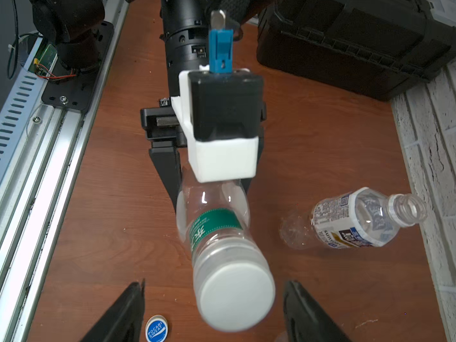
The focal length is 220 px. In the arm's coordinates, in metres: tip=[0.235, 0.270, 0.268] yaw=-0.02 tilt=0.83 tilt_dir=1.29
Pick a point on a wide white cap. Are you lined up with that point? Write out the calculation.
Wide white cap: at (236, 297)
Where the gripper would land if it went straight down: (215, 294)
Gap right in the picture ≈ 0.010 m
Gap up in the picture ≈ -0.002 m
Picture right, in the arm's axes = (cos(yaw), sin(yaw)) = (cos(-0.02), sin(-0.02)) = (1.000, -0.020)
Picture up, in the arm's axes = (-sin(yaw), cos(yaw)) = (0.020, 1.000)
Move = gap right · picture right + gap up · picture up = 0.010 · (1.000, -0.020) + (-0.002) · (0.020, 1.000) = (0.010, -0.002) m
New position = tip + move = (0.235, 0.270) + (0.010, -0.002) = (0.245, 0.268) m
Distance to move = √(0.010² + (-0.002)²) = 0.010 m
Lined up (within 0.02 m)? 0.010 < 0.02, so yes
